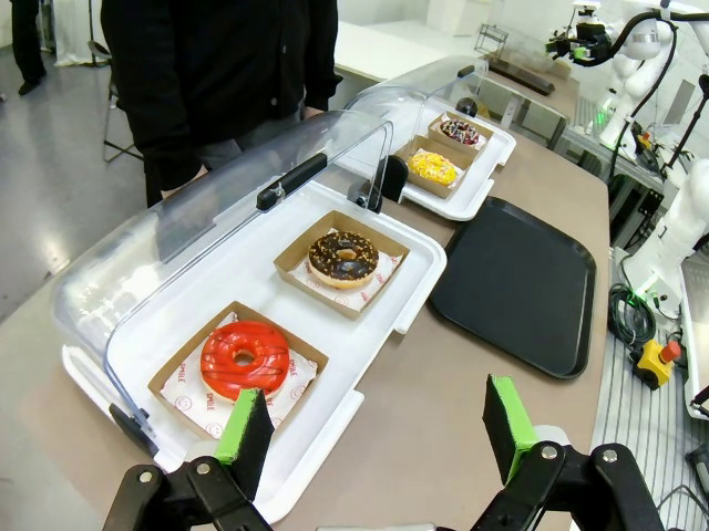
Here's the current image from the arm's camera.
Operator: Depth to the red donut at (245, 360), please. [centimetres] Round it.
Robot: roughly 40cm
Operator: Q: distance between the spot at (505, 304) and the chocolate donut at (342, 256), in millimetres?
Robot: roughly 250mm
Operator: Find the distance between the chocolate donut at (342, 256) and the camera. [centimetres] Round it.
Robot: roughly 53cm
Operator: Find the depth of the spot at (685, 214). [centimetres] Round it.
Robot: roughly 70cm
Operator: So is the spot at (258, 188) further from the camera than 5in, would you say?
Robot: yes
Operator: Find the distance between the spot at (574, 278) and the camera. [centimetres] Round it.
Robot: roughly 64cm
